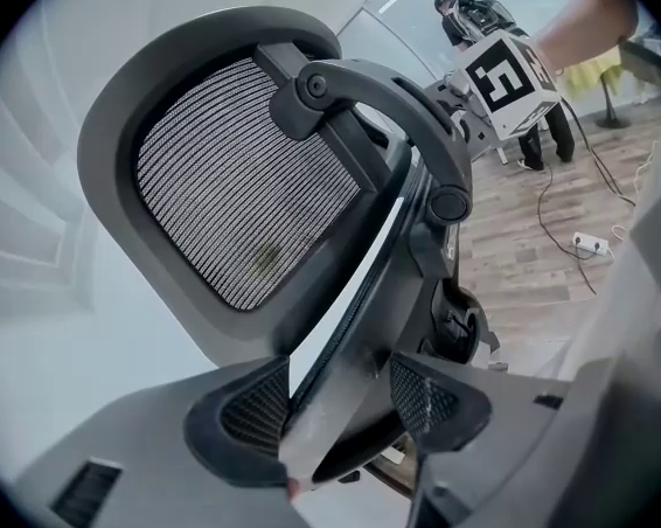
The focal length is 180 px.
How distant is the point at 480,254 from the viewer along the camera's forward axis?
3.245ft

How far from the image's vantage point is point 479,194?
1.26m

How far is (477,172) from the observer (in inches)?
55.69

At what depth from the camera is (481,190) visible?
1250mm

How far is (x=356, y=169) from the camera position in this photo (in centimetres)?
11.9

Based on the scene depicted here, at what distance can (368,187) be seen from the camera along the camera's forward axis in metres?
0.12

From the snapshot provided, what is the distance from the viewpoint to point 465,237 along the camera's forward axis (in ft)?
3.85

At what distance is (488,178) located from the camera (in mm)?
1248

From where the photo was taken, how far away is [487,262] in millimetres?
914
